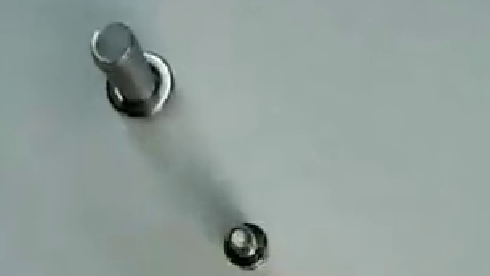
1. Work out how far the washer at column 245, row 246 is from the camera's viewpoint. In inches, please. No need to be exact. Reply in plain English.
The washer at column 245, row 246 is at a depth of 7 in.
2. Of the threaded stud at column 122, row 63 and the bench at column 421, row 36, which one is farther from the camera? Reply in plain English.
Comparing the threaded stud at column 122, row 63 and the bench at column 421, row 36, the more distant object is the bench.
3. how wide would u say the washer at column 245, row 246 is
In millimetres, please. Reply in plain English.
The breadth of the washer at column 245, row 246 is about 23 mm.
